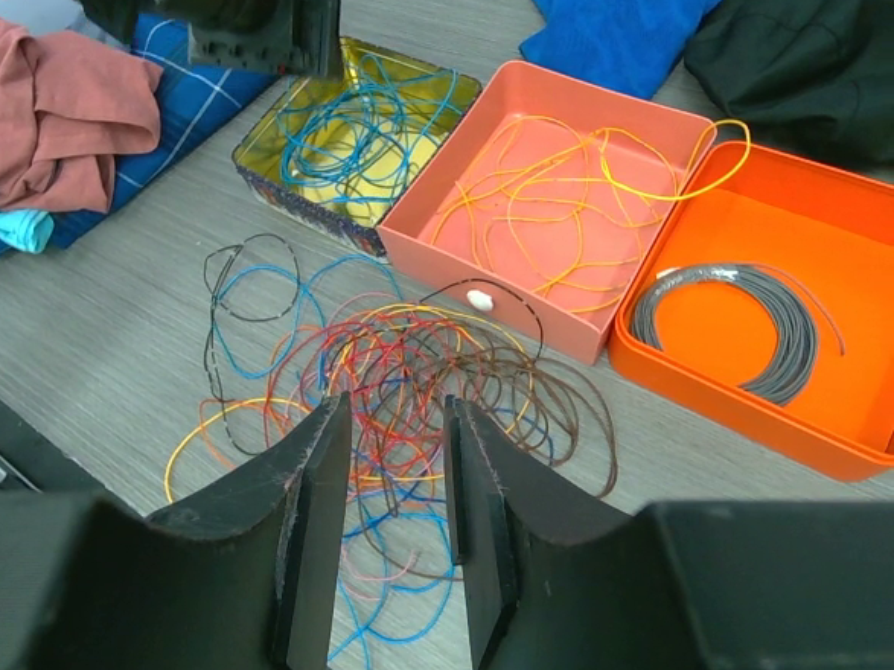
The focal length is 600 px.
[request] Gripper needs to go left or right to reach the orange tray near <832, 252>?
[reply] right
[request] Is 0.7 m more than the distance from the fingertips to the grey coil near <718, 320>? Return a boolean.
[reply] True
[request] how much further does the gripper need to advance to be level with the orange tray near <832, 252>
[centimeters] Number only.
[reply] 25.2
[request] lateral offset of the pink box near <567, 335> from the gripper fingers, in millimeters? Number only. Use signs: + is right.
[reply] 112
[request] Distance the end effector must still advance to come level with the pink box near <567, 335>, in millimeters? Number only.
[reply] 189
